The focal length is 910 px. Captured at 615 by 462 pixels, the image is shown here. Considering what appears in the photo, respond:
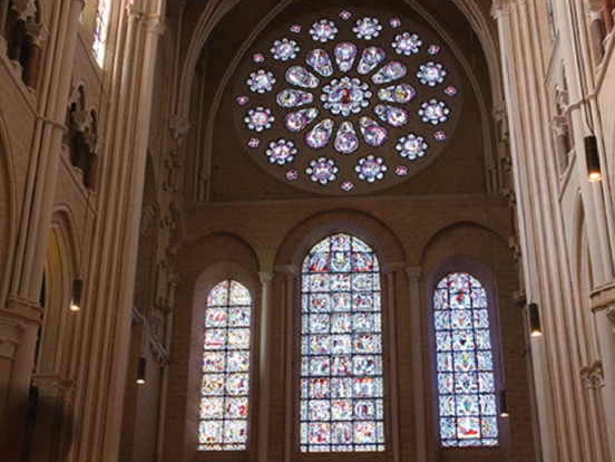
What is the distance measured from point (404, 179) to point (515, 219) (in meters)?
3.70

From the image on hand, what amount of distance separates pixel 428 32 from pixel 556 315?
13030 millimetres

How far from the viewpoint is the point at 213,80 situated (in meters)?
24.2

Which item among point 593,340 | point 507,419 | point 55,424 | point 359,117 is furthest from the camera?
point 359,117

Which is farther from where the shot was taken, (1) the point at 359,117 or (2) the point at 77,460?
(1) the point at 359,117

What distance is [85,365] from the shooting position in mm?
13633

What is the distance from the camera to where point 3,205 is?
11.0 metres

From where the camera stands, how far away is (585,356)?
12.5 m

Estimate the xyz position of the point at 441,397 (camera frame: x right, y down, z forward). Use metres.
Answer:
(3.03, 3.76, 20.58)

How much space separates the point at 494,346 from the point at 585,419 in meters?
8.44

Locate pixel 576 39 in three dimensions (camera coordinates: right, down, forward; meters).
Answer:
(3.44, -2.44, 11.71)

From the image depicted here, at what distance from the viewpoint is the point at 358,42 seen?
2479cm

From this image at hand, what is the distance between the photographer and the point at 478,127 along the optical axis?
2319 centimetres

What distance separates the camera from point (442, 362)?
20.9m

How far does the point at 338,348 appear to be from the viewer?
69.8ft

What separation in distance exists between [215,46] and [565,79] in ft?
43.0

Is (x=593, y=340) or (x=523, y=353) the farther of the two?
(x=523, y=353)

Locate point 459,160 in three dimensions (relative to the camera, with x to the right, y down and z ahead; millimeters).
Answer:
(3793, -1764, 22817)

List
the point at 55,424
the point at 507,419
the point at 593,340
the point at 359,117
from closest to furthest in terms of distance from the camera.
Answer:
the point at 55,424 → the point at 593,340 → the point at 507,419 → the point at 359,117

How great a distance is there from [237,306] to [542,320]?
32.5 ft

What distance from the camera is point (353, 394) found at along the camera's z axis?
68.1ft

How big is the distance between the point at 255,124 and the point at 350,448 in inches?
345
